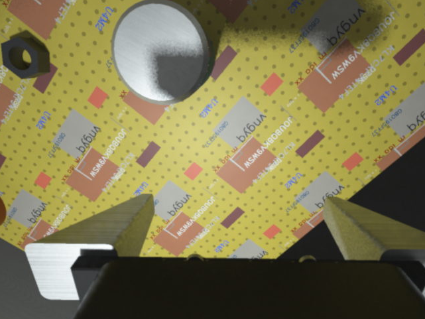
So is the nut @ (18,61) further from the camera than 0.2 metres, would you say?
yep
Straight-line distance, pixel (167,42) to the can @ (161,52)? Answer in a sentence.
The direct distance between pixel (167,42) and the can @ (161,52) works out to 0.008 metres.
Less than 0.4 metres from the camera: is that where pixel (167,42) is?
yep
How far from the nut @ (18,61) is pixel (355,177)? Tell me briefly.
Straight-line distance, pixel (355,177) to the nut @ (18,61): 0.440 metres.
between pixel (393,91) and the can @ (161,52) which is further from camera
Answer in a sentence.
Of the pair pixel (393,91) and the can @ (161,52), the one farther out is pixel (393,91).
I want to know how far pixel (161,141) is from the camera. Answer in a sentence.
Seen from the camera, pixel (161,141) lies at a depth of 0.322 metres.
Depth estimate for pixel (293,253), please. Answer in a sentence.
The camera's distance to pixel (293,253) comes out to 0.678 metres.
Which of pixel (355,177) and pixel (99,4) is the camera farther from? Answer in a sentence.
Ranking pixel (355,177) and pixel (99,4) by depth, the farther comes out as pixel (355,177).
